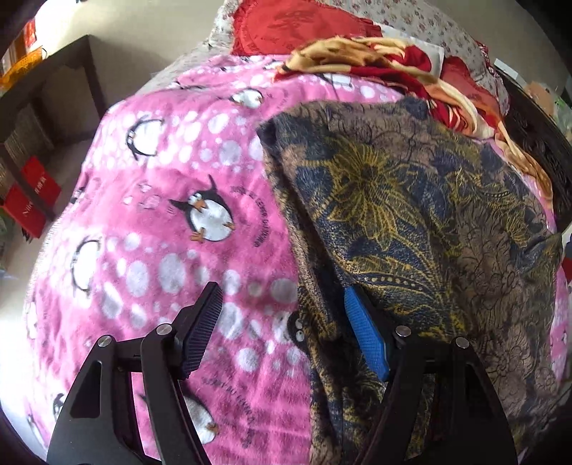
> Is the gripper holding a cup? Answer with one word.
No
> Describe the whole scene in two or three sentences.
A pink blanket with white spots and printed penguins is spread out, with a dark patterned cloth lying across it on the right. Behind them are some red fabric and a striped cloth in red and yellow tones. Black gripper fingers reach in from the bottom of the picture.
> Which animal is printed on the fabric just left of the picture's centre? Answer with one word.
Penguin
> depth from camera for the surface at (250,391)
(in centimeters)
10.8 centimeters
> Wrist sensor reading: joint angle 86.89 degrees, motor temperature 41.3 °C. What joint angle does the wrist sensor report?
The wrist sensor reports a joint angle of 86.89 degrees.
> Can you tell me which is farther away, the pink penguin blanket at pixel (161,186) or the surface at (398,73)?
the surface at (398,73)
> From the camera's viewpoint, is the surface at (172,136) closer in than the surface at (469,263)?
no
